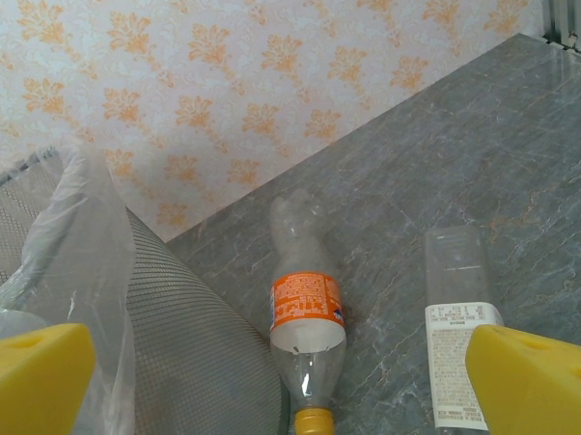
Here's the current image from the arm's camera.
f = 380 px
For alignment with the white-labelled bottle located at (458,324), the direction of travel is right.
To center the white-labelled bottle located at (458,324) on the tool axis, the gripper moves 12.3 centimetres to the right and 11.7 centimetres down.
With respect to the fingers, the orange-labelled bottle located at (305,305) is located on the right.
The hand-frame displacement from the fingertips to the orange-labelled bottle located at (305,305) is 2.3 centimetres to the right, 16.0 centimetres down and 19.4 centimetres forward.
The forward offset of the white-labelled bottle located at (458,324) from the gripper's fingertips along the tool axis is 12.6 centimetres.
